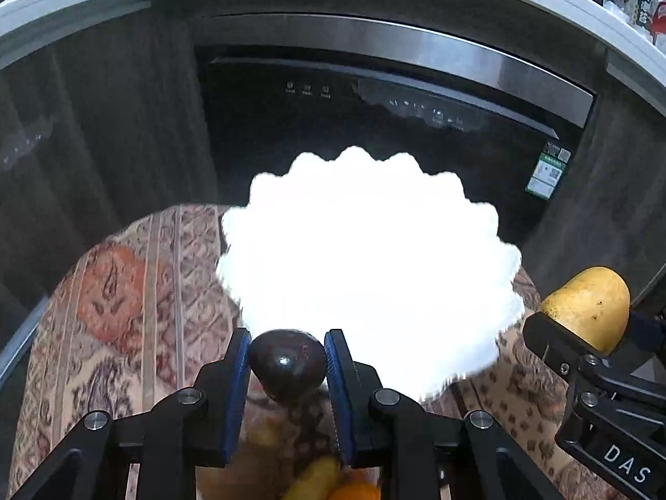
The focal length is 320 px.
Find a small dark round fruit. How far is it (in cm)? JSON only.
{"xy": [286, 362], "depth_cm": 10.5}
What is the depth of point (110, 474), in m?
0.050
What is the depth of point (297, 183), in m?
0.346
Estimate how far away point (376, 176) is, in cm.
35.7
